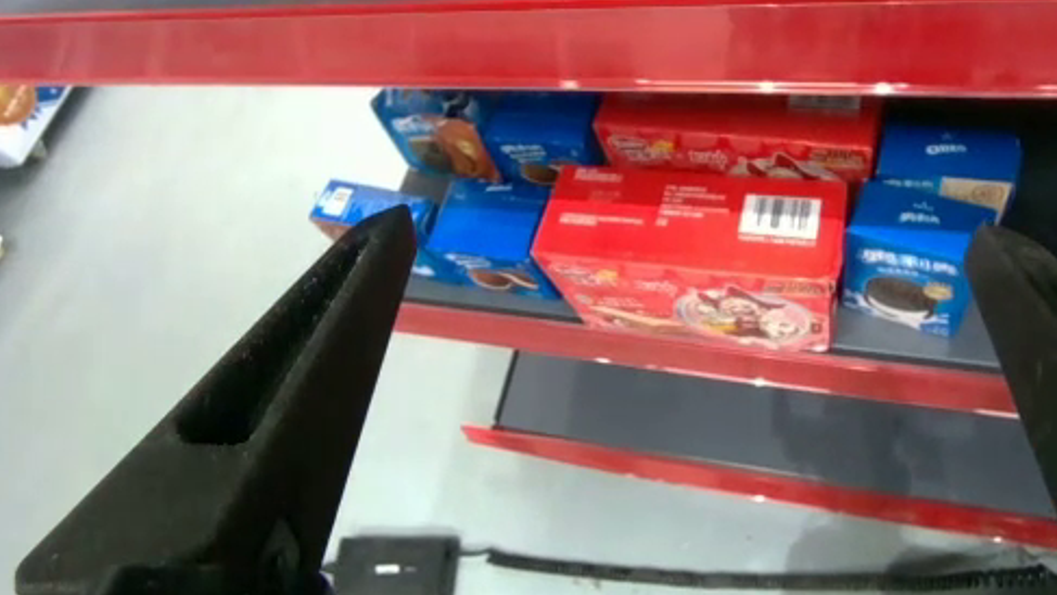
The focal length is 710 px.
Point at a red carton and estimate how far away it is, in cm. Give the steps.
Location: (680, 255)
Edges: (534, 248), (840, 267)
Size in pixels = √((840 − 534)² + (267 − 248)²) = 307 px
Actual size ≈ 23.8 cm
Distance from the camera = focal length × actual size ÷ size in pixels = 710 × 23.8 ÷ 307 = 55.0 cm
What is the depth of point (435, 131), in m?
0.750
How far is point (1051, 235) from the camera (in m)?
0.627
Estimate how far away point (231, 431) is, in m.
0.084
